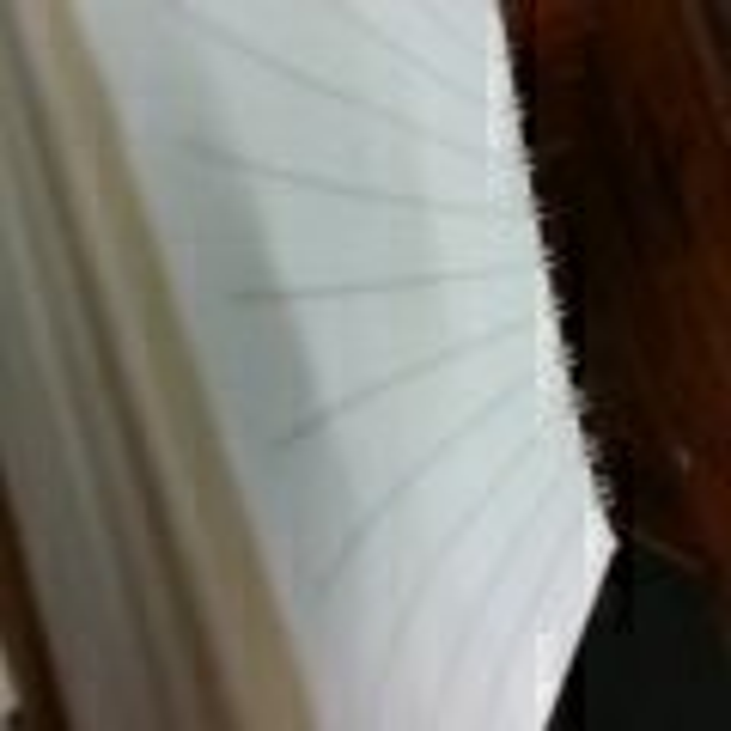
**Question:** Give the depth of the spot at pixel column 612, row 392 relative to the camera.
Options: 17.0 cm | 8.1 cm | 35.5 cm | 74.4 cm
**Answer:** 35.5 cm

**Question:** Give the depth of the spot at pixel column 642, row 100 relative to the camera.
Options: 53.1 cm | 25.3 cm
**Answer:** 25.3 cm

**Question:** Give the depth of the spot at pixel column 685, row 167 relative to the camera.
Options: 131.8 cm | 41.9 cm | 74.3 cm | 23.6 cm
**Answer:** 23.6 cm

**Question:** Give the depth of the spot at pixel column 673, row 94 relative to the camera.
Options: 23.0 cm | 10.8 cm
**Answer:** 23.0 cm

**Question:** Give the depth of the spot at pixel column 679, row 124 relative to the camera.
Options: 82.3 cm | 43.8 cm | 23.3 cm
**Answer:** 23.3 cm

